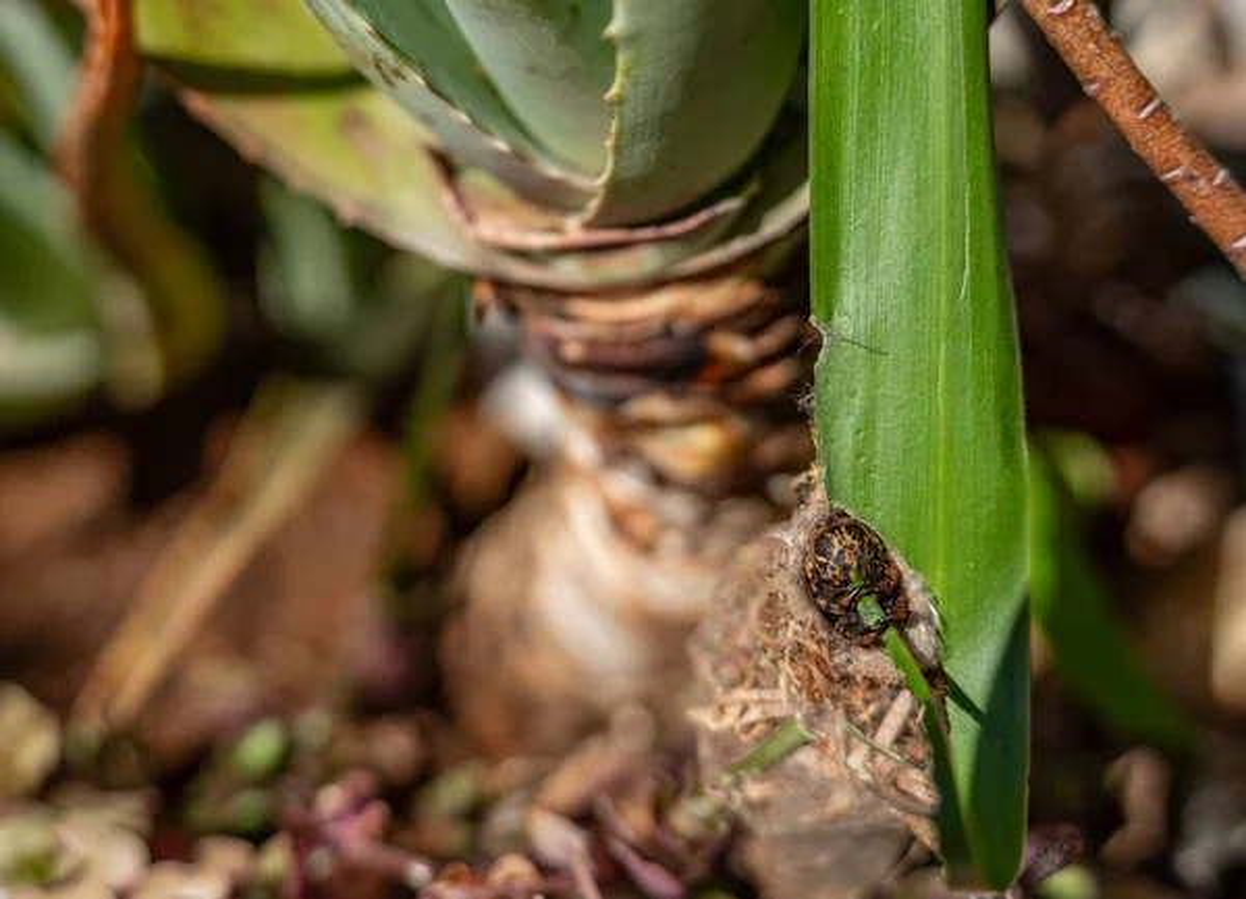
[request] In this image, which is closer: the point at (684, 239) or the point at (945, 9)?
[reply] The point at (945, 9) is the nearer one.
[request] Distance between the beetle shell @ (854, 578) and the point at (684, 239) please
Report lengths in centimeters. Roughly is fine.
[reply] My estimate is 6 centimeters.
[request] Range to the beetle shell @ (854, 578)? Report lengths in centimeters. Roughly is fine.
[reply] Around 24 centimeters.
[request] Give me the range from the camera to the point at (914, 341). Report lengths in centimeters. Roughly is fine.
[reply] 24 centimeters, roughly.
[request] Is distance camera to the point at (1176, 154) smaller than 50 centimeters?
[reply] Yes
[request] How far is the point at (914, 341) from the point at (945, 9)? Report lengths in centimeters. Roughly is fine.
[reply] ~4 centimeters
